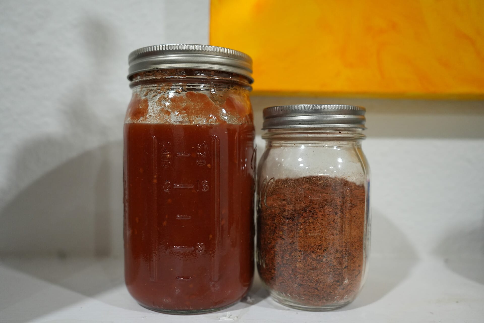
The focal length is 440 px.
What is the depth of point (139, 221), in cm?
30.5
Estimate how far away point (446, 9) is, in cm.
38.6
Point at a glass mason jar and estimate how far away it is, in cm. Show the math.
Pixel: (189, 178)
Edges: (187, 312), (189, 46)
Size in the image = sqrt((189 - 187)**2 + (312 - 46)**2) = 266 px
Actual size ~ 18.0 cm
Distance from the camera = focal length * actual size / size in the image = 440 * 18.0 / 266 = 29.8 cm
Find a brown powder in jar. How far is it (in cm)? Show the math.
Pixel: (312, 239)
Edges: (305, 177), (319, 306)
Size in the image = sqrt((319 - 305)**2 + (306 - 177)**2) = 130 px
Actual size ~ 9.0 cm
Distance from the camera = focal length * actual size / size in the image = 440 * 9.0 / 130 = 30.5 cm
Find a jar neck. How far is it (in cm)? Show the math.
Pixel: (190, 79)
Edges: (130, 77), (249, 80)
Size in the image = sqrt((249 - 130)**2 + (80 - 77)**2) = 119 px
Actual size ~ 8.0 cm
Distance from the camera = focal length * actual size / size in the image = 440 * 8.0 / 119 = 29.6 cm
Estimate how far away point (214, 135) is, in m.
0.29
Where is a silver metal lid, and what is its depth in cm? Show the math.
Pixel: (189, 59)
Edges: (128, 57), (251, 61)
Size in the image = sqrt((251 - 128)**2 + (61 - 57)**2) = 123 px
Actual size ~ 8.1 cm
Distance from the camera = focal length * actual size / size in the image = 440 * 8.1 / 123 = 29.0 cm
